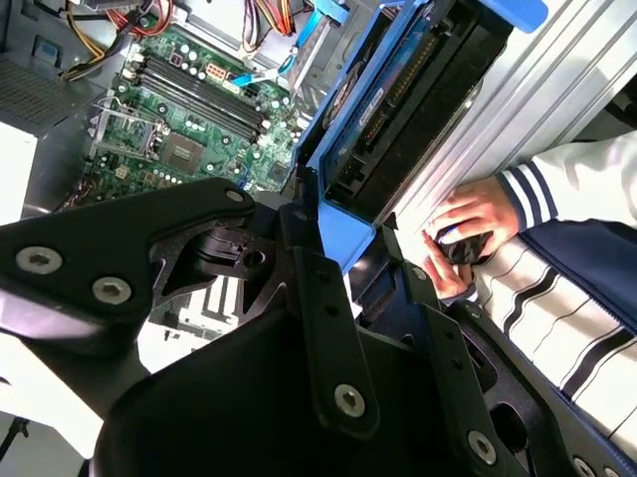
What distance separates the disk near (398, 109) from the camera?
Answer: About 12.3 centimeters from the camera.
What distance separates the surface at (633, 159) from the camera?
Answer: About 44.1 centimeters from the camera.
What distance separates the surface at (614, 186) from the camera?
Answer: About 44.9 centimeters from the camera.
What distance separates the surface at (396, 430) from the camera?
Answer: About 6.9 centimeters from the camera.
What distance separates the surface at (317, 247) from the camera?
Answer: About 10.2 centimeters from the camera.
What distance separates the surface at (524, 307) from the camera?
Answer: About 50.6 centimeters from the camera.
